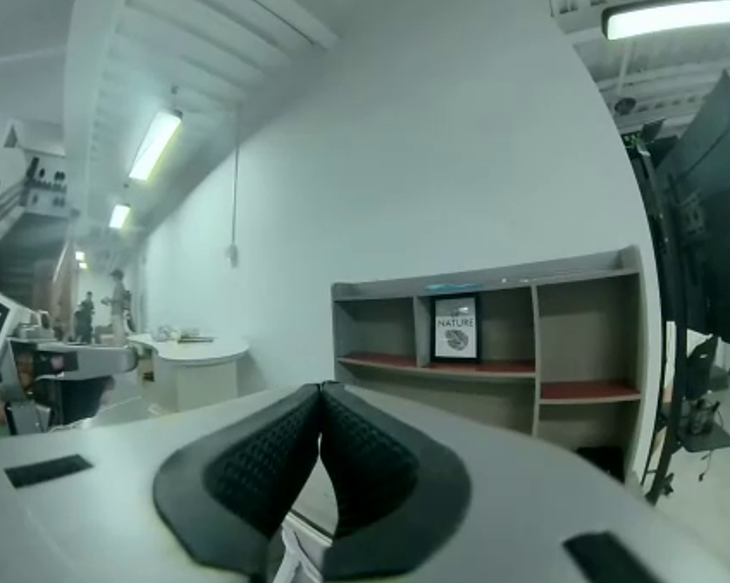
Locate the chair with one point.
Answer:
[290, 578]

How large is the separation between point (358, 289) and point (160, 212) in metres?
3.53

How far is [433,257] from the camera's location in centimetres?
86.2

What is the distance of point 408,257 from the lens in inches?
35.85

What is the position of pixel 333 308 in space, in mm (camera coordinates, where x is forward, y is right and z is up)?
(950, -116, -65)

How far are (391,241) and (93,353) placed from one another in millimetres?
891

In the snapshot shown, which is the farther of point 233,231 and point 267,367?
point 233,231

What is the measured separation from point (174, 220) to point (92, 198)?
5.970 feet

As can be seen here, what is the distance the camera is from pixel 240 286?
5.115 ft

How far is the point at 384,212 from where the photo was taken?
3.139 ft

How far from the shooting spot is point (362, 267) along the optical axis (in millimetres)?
1024

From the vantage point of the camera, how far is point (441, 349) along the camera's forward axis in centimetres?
81.8

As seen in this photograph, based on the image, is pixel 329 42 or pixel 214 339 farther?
pixel 214 339

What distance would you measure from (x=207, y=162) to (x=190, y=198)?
0.45m

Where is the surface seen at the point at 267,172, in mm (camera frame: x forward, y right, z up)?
(1395, -585, 722)

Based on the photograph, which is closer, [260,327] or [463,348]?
[463,348]

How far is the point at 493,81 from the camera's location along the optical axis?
0.69 meters

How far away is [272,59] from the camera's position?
1291 mm
